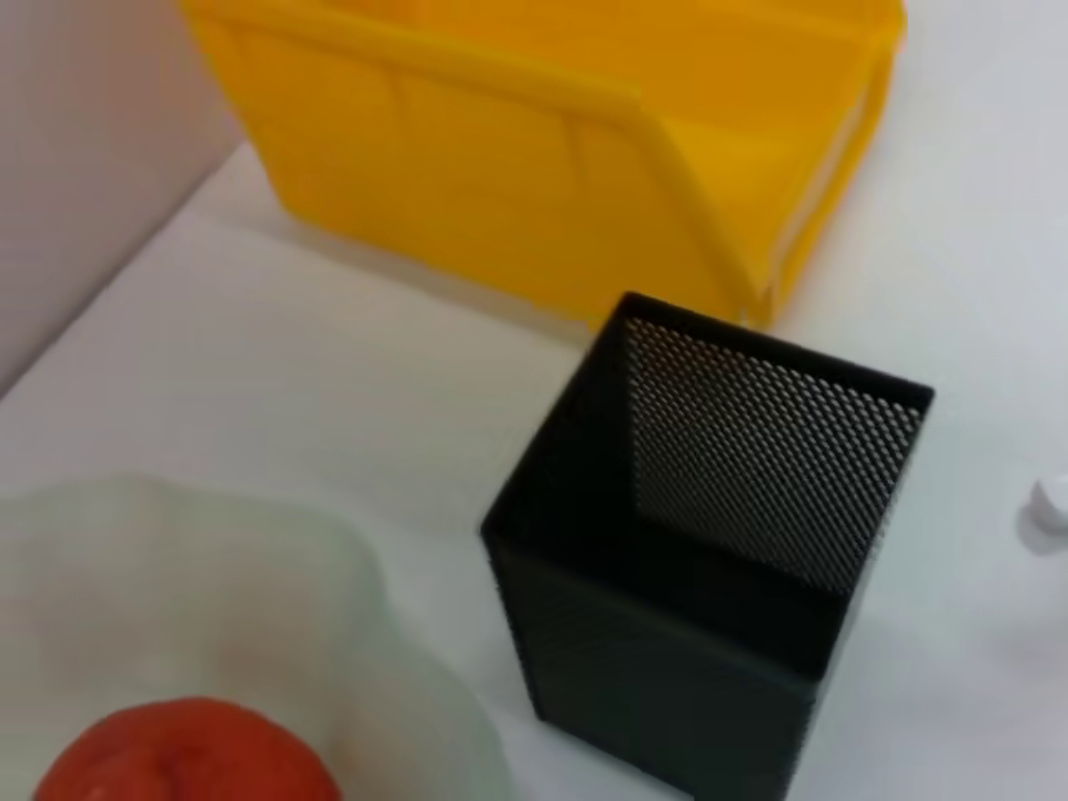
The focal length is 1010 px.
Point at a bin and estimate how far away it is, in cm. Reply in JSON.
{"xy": [553, 151], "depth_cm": 29.1}
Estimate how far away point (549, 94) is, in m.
0.27
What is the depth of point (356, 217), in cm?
38.7
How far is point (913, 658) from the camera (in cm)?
28.4
